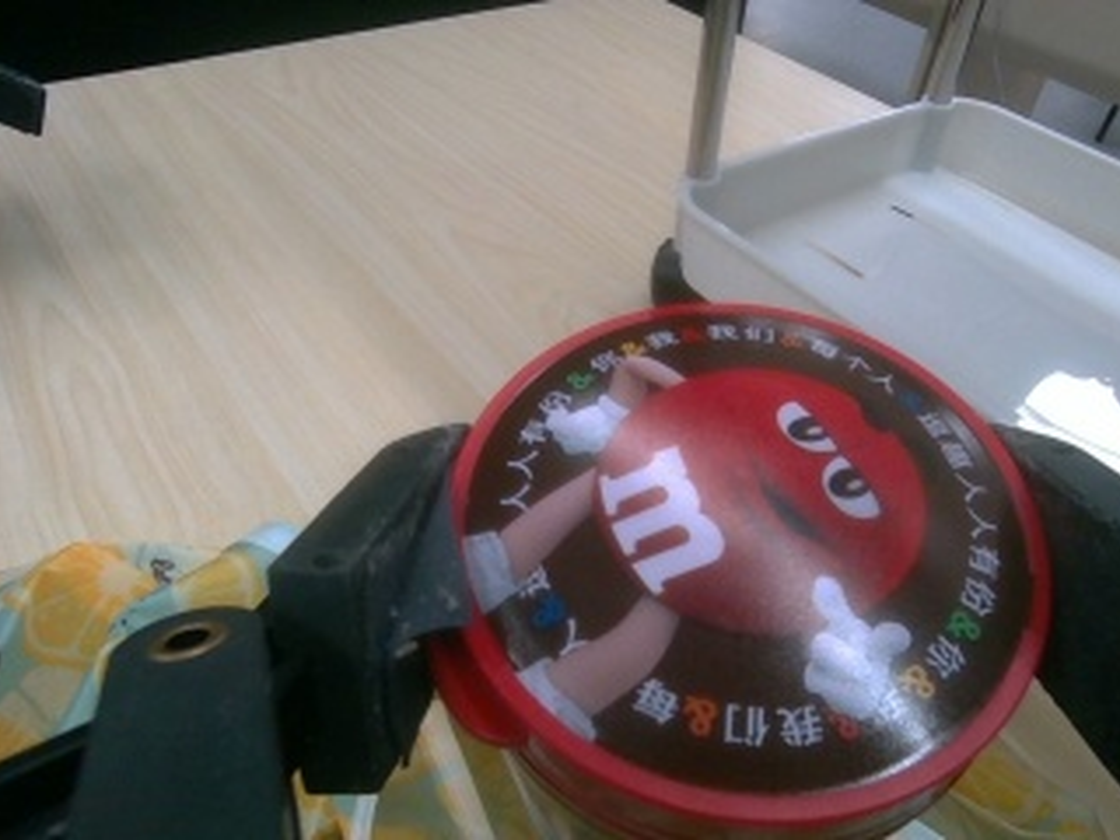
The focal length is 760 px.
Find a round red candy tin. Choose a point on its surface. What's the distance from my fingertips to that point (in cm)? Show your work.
Where the fingertips would meet: at (713, 464), depth: about 11.2 cm
Round red candy tin: at (750, 558), depth: about 7.8 cm
Ahead = object depth - fingertip depth = 7.8 - 11.2 = -3.4 cm
Right of the fingertips: about 0.1 cm
Down from the fingertips: about 0.8 cm
Distance = sqrt(ahead^2 + right^2 + down^2) = sqrt((-3.4)^2 + 0.1^2 + 0.8^2) = 3.5 cm
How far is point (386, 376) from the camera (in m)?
0.318
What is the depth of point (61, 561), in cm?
20.1
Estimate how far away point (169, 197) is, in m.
0.401
